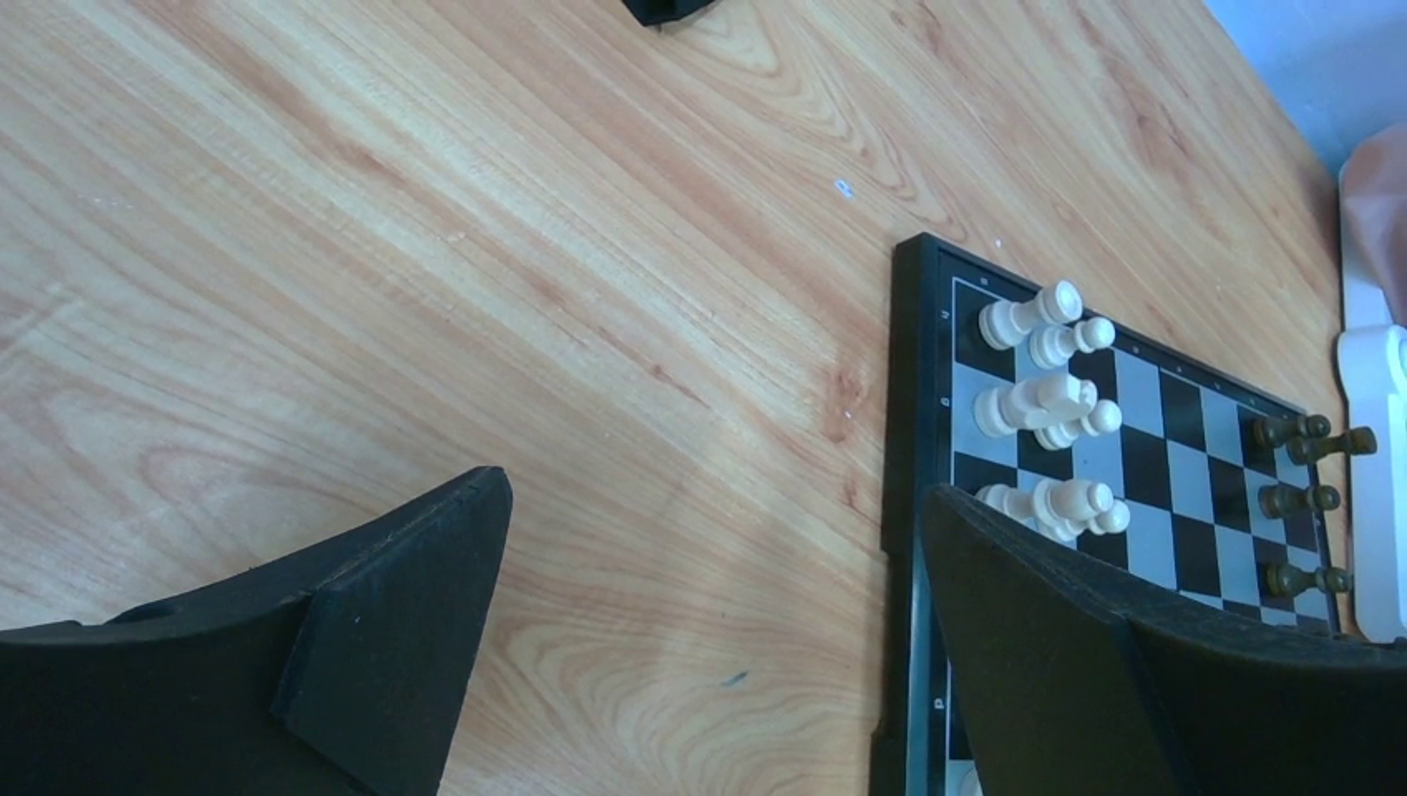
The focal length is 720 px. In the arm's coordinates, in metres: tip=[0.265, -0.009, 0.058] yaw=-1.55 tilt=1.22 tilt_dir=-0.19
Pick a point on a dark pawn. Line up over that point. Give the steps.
Dark pawn: pixel (1286, 501)
Spot straight below the gripper: (620, 521)
Gap right in the picture ≈ 0.333 m
Gap up in the picture ≈ 0.034 m
Picture right, in the arm's axes = (cos(yaw), sin(yaw)) = (cos(-1.55), sin(-1.55)) = (0.021, -1.000)
Picture up, in the arm's axes = (-sin(yaw), cos(yaw)) = (1.000, 0.021)
Move = gap right × picture right + gap up × picture up = 0.333 × (0.021, -1.000) + 0.034 × (1.000, 0.021) = (0.041, -0.332) m
Target = tip + move = (0.265, -0.009) + (0.041, -0.332) = (0.306, -0.341) m
Distance to move = √(0.041² + (-0.332)²) = 0.335 m
Lined up before moving (within 0.02 m)? 0.335 ≥ 0.02, so no
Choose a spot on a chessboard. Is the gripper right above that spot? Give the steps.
Chessboard: pixel (1180, 463)
Spot straight below the gripper: (620, 521)
Gap right in the picture ≈ 0.247 m
Gap up in the picture ≈ 0.042 m
Picture right, in the arm's axes = (cos(yaw), sin(yaw)) = (cos(-1.55), sin(-1.55)) = (0.021, -1.000)
Picture up, in the arm's axes = (-sin(yaw), cos(yaw)) = (1.000, 0.021)
Move = gap right × picture right + gap up × picture up = 0.247 × (0.021, -1.000) + 0.042 × (1.000, 0.021) = (0.047, -0.246) m
Target = tip + move = (0.265, -0.009) + (0.047, -0.246) = (0.312, -0.255) m
Distance to move = √(0.047² + (-0.246)²) = 0.250 m
Lined up (within 0.02 m)? 0.250 ≥ 0.02, so no
